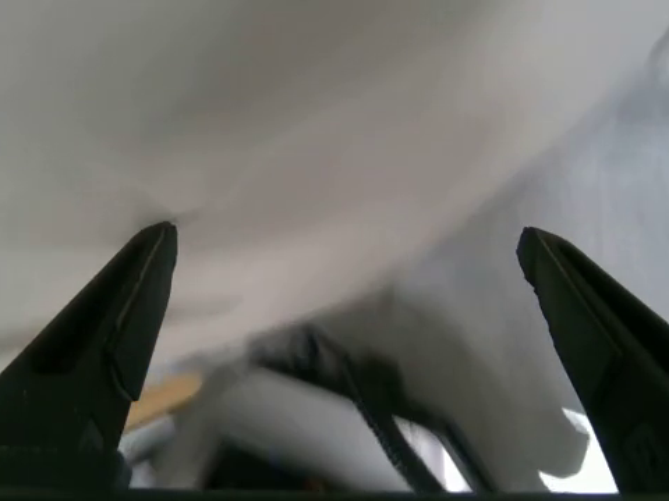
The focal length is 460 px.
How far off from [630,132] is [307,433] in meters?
0.543

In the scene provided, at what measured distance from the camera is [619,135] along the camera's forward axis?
1.963 ft

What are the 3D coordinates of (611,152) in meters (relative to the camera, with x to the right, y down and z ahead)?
(0.358, -0.127, 0.602)

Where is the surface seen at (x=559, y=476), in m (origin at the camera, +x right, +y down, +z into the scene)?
(0.287, 0.290, 0.593)

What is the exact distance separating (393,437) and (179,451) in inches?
10.27

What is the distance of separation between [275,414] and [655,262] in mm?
490

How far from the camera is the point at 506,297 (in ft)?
2.061

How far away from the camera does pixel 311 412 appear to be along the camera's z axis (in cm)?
47.3

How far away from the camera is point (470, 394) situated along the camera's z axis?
63.7cm

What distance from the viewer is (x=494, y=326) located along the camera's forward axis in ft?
2.070

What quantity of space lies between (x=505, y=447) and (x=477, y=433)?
3.8cm

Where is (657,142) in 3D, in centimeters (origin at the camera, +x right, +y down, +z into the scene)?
(40.2, -13.5, 58.0)

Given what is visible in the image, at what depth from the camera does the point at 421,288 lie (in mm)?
668

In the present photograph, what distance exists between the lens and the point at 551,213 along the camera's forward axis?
0.620m

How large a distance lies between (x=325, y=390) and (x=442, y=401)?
243mm

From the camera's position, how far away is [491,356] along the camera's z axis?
630 mm

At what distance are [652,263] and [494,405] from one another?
26.7 cm

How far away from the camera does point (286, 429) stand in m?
0.482
